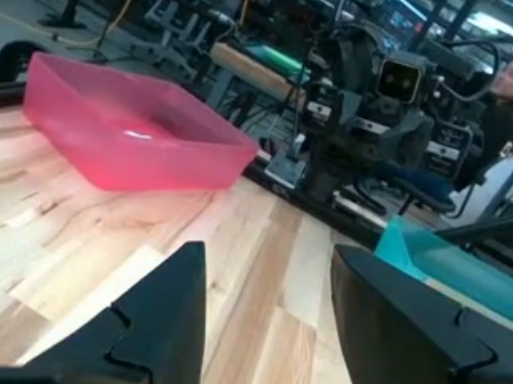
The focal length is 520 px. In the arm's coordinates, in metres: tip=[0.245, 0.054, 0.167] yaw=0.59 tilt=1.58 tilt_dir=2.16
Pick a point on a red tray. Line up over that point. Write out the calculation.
Red tray: at (147, 153)
Going straight down, the gripper lands: below the image
Error right in the image ≈ -0.031 m
Error up in the image ≈ 0.399 m
Image right, in the arm's axes = (cos(yaw), sin(yaw)) = (cos(0.59), sin(0.59)) = (0.831, 0.556)
Image up, in the arm's axes = (-sin(yaw), cos(yaw)) = (-0.556, 0.831)
Move = error right × image right + error up × image up = -0.031 × (0.831, 0.556) + 0.399 × (-0.556, 0.831) = (-0.248, 0.314) m
New position = tip + move = (0.245, 0.054) + (-0.248, 0.314) = (-0.003, 0.368) m
Length of the move = √((-0.248)² + 0.314²) = 0.400 m
Lined up to begin with (within 0.02 m)? 0.400 ≥ 0.02, so no
